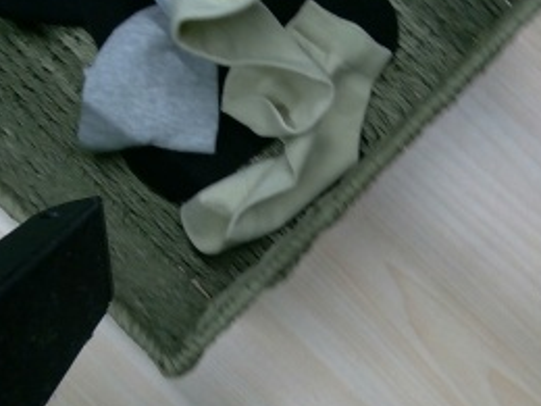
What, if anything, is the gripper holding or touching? Nothing visible
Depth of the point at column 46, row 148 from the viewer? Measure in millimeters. ~259 mm
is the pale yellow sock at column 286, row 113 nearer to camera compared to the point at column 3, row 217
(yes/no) yes
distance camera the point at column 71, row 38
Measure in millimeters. ~284 mm
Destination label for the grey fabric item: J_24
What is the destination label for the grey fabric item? J_24
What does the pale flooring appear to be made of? Light wood or wood-look laminate
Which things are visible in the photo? The photo shows pale yellow-green, grey and black fabric items on a green woven mat or basket, a pale floor and a dark gripper part.
